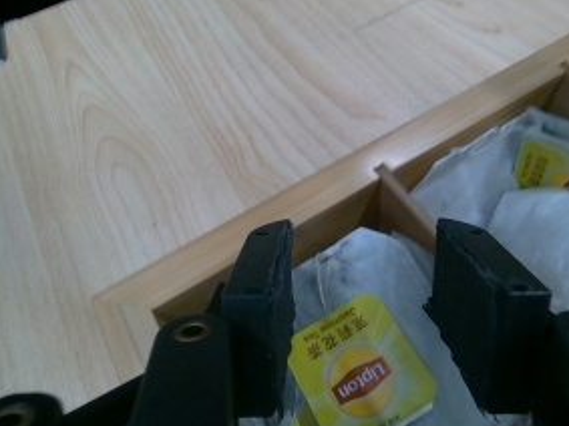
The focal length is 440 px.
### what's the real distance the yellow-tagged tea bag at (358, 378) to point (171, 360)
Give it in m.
0.054 meters

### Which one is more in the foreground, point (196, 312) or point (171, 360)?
point (171, 360)

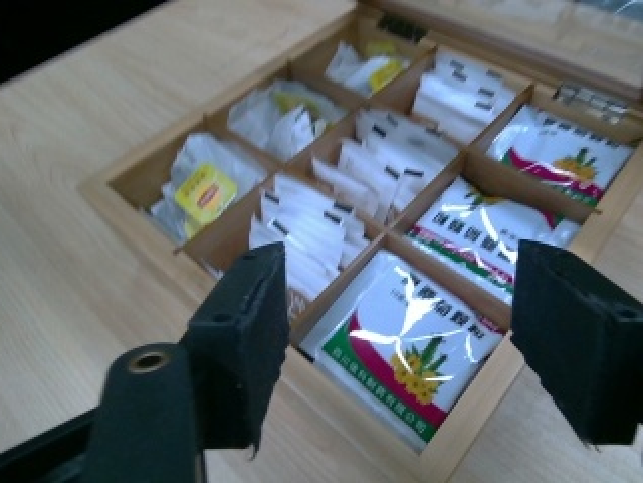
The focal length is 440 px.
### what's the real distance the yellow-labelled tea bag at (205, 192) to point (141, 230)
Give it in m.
0.041 meters

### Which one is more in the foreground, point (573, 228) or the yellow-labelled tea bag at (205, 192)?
point (573, 228)

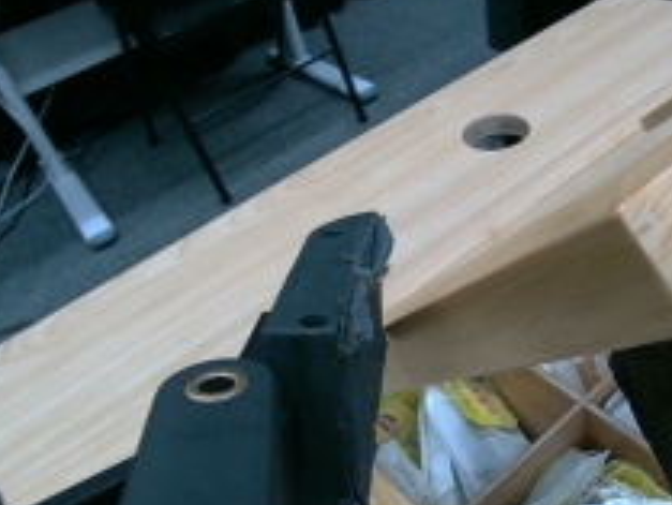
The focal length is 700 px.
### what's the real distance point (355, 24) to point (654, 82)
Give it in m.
2.024 meters

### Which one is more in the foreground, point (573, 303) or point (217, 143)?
point (573, 303)

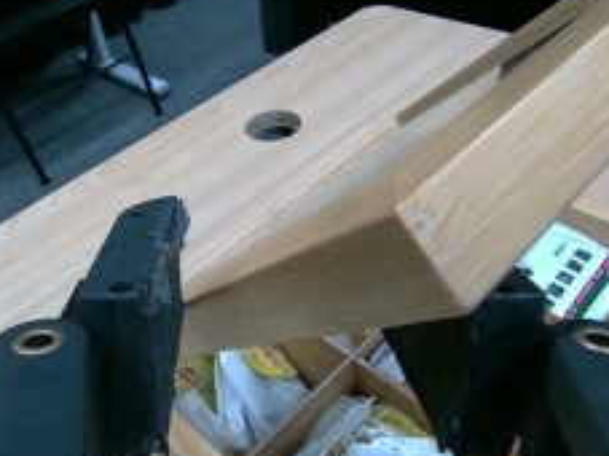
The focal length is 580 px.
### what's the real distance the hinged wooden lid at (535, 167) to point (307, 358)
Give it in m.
0.203 meters

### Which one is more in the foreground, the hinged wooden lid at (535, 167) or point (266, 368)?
the hinged wooden lid at (535, 167)

